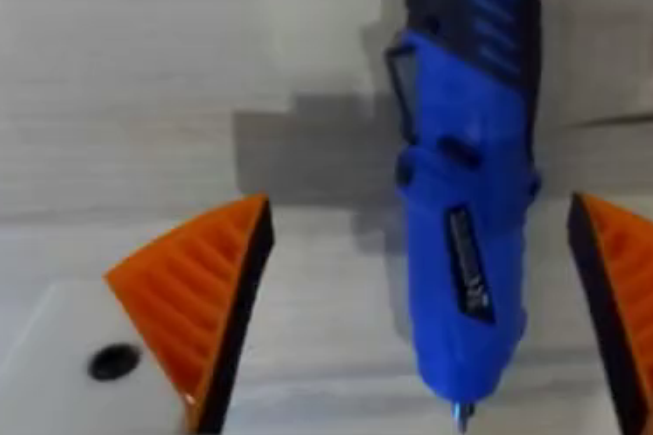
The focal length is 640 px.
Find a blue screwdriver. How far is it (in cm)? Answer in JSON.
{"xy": [465, 51], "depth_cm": 21.3}
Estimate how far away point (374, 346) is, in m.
0.301
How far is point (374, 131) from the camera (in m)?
0.261
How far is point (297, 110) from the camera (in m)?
0.255
